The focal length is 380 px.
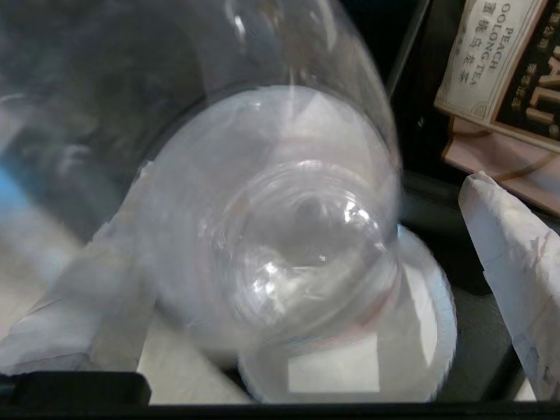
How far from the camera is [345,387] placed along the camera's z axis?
0.171 metres

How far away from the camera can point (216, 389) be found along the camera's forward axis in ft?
0.645

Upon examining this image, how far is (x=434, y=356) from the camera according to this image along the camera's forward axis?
159 mm

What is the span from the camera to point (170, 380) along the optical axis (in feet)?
0.681

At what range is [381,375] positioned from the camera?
0.167 metres

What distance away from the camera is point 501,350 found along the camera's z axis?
15.5cm

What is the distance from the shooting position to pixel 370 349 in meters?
0.173

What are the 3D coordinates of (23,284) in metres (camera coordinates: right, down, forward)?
(-0.172, 0.050, 0.254)

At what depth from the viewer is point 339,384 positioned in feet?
0.565

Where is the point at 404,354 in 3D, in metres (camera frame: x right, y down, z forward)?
(0.055, 0.065, 0.165)

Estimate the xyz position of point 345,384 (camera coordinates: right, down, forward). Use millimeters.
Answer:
(30, 80, 171)

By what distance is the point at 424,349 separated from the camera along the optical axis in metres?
0.159

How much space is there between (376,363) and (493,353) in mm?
49
